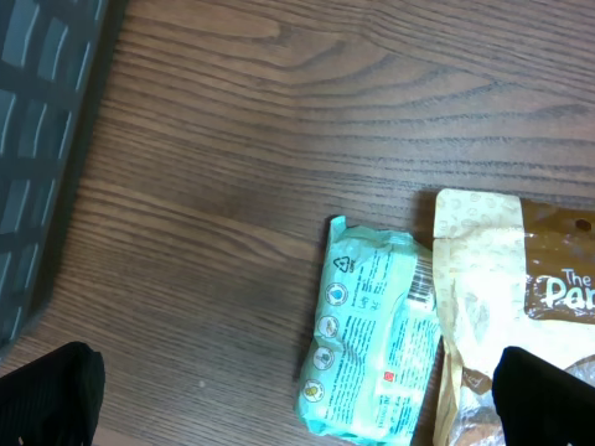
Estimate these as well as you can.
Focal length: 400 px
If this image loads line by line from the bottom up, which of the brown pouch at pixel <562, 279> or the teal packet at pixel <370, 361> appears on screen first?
The teal packet.
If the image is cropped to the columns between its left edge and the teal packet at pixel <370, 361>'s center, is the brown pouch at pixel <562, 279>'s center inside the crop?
No.
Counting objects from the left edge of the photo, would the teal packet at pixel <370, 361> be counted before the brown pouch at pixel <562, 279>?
Yes.
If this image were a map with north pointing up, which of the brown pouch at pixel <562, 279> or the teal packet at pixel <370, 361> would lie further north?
The brown pouch.
